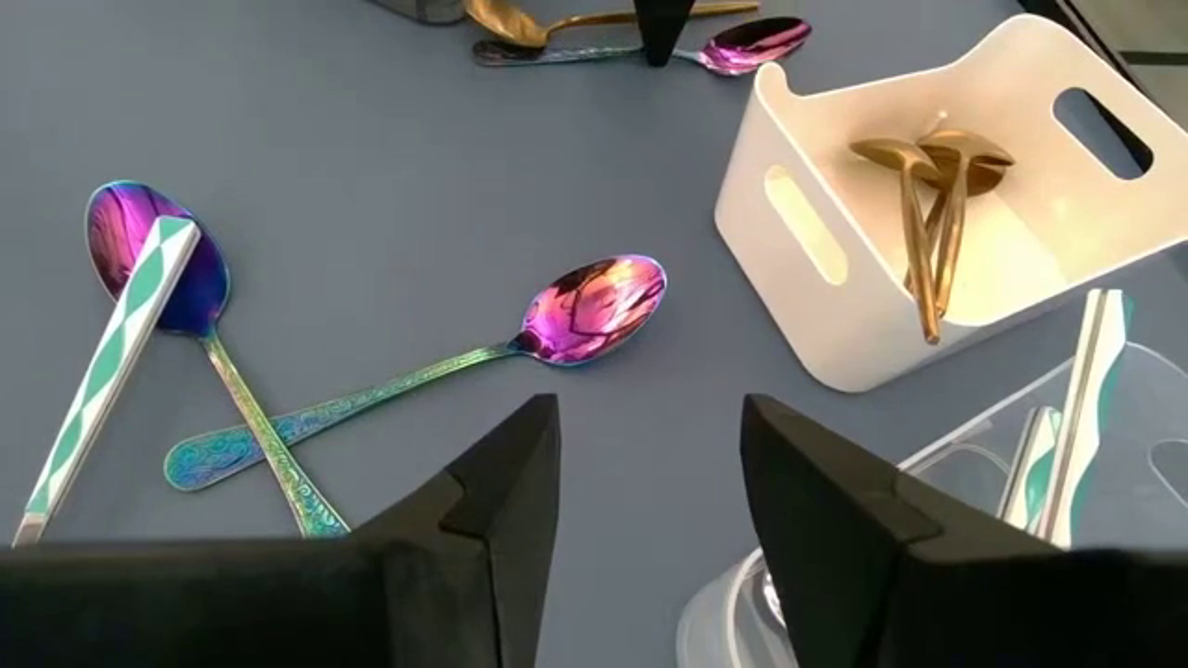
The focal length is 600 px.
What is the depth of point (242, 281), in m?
0.261
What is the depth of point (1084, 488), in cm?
19.4
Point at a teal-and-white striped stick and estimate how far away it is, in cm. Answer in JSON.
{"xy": [112, 372], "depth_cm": 21.5}
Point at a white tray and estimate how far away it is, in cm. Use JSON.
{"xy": [845, 242], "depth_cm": 22.6}
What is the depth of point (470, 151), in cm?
31.7
